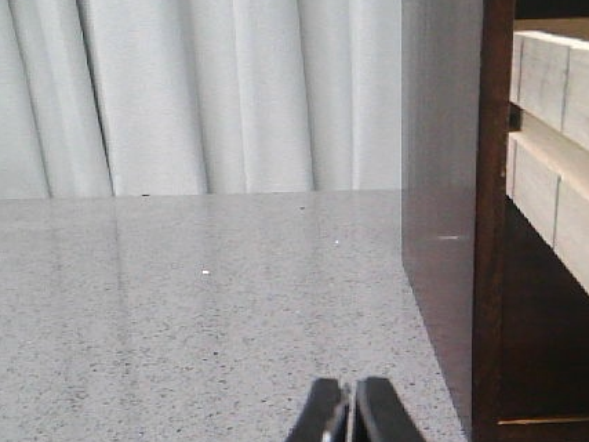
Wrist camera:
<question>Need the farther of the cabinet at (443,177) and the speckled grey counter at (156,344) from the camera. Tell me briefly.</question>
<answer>The speckled grey counter, by depth.</answer>
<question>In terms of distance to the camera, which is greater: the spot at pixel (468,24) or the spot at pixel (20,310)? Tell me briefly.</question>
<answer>That would be the spot at pixel (20,310).</answer>
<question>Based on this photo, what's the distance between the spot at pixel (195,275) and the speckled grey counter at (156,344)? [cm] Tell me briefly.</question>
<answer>About 12.1 centimeters.</answer>
